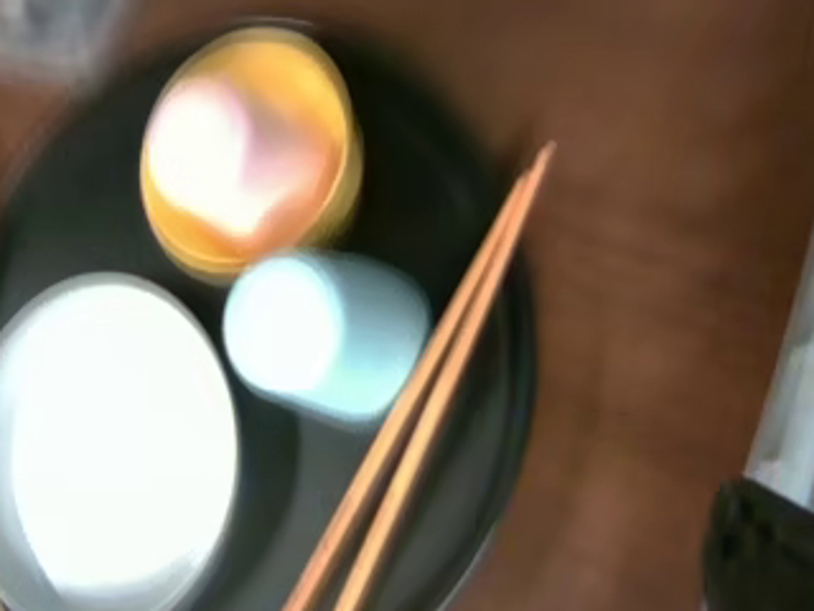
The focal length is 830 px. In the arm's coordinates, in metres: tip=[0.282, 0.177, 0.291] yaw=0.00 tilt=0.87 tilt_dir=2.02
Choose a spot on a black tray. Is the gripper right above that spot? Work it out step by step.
Black tray: at (72, 230)
Going straight down, the gripper lands at: (630, 505)
Error right in the picture ~ -0.312 m
Error up in the picture ~ 0.158 m
Picture right, in the arm's axes = (cos(yaw), sin(yaw)) = (cos(0.00), sin(0.00)) = (1.000, 0.000)
Picture up, in the arm's axes = (-sin(yaw), cos(yaw)) = (0.000, 1.000)
Move = error right * picture right + error up * picture up = -0.312 * (1.000, 0.000) + 0.158 * (0.000, 1.000) = (-0.312, 0.158) m
Target = tip + move = (0.282, 0.177) + (-0.312, 0.158) = (-0.030, 0.335) m
Distance to move = sqrt((-0.312)**2 + 0.158**2) = 0.350 m
Lined up (within 0.02 m)? 0.350 >= 0.02, so no
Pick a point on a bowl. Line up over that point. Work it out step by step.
Bowl: at (265, 59)
Going straight down, the gripper lands at: (630, 505)
Error right in the picture ~ -0.148 m
Error up in the picture ~ 0.216 m
Picture right, in the arm's axes = (cos(yaw), sin(yaw)) = (cos(0.00), sin(0.00)) = (1.000, 0.000)
Picture up, in the arm's axes = (-sin(yaw), cos(yaw)) = (0.000, 1.000)
Move = error right * picture right + error up * picture up = -0.148 * (1.000, 0.000) + 0.216 * (0.000, 1.000) = (-0.148, 0.216) m
Target = tip + move = (0.282, 0.177) + (-0.148, 0.216) = (0.134, 0.393) m
Distance to move = sqrt((-0.148)**2 + 0.216**2) = 0.262 m
Lined up before moving (within 0.02 m)? 0.262 >= 0.02, so no
